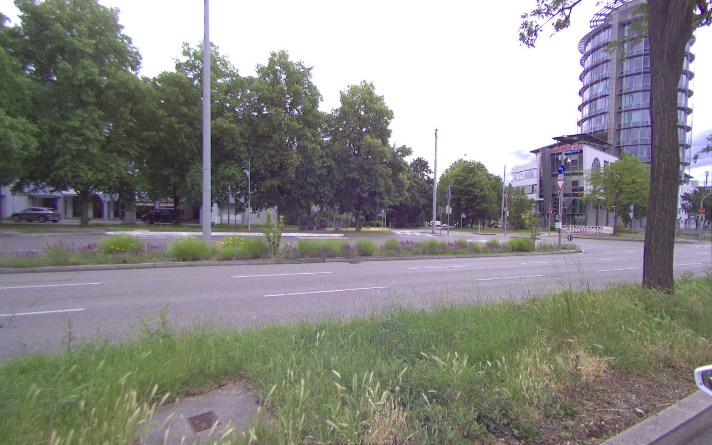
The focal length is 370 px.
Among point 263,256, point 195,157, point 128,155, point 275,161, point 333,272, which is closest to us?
point 333,272

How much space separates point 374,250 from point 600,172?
45.4 meters

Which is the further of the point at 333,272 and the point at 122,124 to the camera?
the point at 122,124

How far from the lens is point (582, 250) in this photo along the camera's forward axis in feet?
74.5

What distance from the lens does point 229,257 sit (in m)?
13.0

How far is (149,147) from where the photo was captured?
29.0 metres

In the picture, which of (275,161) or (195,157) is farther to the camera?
(275,161)

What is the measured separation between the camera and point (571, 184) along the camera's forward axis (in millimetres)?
67077

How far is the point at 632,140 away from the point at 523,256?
7730cm

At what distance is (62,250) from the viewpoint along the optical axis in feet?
36.6

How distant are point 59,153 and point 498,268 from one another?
26631 mm

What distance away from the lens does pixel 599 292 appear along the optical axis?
6.32 meters

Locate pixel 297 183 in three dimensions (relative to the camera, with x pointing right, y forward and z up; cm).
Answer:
(-552, 3313, 369)

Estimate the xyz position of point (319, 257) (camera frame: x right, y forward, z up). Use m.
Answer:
(-1.58, 14.71, -1.24)

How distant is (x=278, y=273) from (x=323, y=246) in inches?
190

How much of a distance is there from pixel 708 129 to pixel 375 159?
23.3 meters

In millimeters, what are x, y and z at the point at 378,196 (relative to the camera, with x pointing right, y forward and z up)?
(1917, 34853, 2607)

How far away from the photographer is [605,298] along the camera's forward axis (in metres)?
5.45

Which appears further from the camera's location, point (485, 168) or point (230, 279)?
point (485, 168)

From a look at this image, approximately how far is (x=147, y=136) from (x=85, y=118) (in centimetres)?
457

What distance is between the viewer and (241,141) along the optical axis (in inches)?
1260

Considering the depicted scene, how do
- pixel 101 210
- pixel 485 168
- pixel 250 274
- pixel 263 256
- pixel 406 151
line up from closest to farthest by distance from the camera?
pixel 250 274 < pixel 263 256 < pixel 406 151 < pixel 101 210 < pixel 485 168

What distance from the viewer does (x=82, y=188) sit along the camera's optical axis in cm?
2639
